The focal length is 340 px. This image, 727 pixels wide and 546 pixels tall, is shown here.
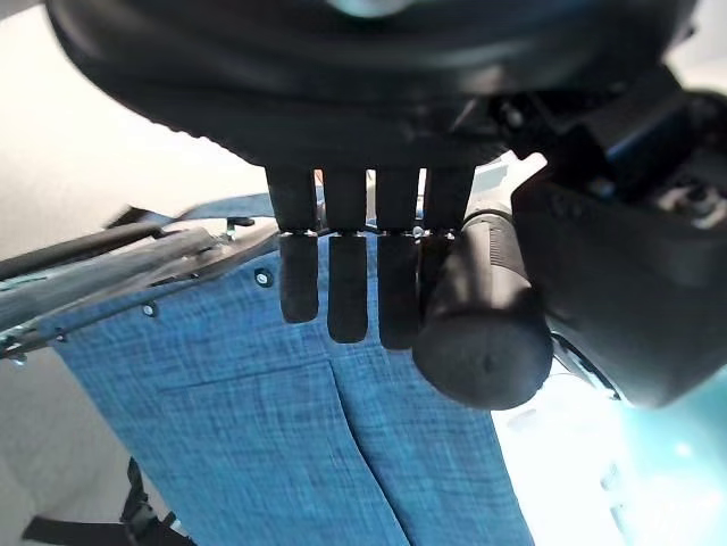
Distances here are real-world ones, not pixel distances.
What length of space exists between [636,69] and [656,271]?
0.090ft

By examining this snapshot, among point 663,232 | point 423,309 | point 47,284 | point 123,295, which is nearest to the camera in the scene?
point 663,232

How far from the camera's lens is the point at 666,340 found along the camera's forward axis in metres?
0.051

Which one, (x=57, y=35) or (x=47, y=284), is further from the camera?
(x=47, y=284)

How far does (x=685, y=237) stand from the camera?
0.139 feet

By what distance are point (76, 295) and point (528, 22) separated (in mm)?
271

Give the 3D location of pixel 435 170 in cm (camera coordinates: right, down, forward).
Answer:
(1.5, -3.1, 9.3)

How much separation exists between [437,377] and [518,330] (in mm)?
21

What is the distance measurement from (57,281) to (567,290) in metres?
0.269

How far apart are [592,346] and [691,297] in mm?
22

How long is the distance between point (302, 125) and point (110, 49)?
28mm

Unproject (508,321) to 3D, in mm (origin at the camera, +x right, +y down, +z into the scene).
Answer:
(25, 7, 66)

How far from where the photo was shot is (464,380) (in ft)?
0.241

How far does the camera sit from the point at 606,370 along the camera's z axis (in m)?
0.066

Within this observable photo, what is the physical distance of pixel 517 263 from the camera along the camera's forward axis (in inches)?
3.11

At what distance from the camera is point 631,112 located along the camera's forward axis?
0.046 meters

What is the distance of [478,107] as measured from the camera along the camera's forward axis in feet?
0.189

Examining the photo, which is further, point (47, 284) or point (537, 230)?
point (47, 284)

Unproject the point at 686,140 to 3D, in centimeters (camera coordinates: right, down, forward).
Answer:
(4.0, -1.9, 4.4)

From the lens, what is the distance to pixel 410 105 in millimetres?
55

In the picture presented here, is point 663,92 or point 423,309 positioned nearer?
point 663,92

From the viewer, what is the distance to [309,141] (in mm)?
66

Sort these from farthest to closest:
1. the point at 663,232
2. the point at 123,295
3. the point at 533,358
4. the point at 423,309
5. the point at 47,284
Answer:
the point at 123,295
the point at 47,284
the point at 423,309
the point at 533,358
the point at 663,232
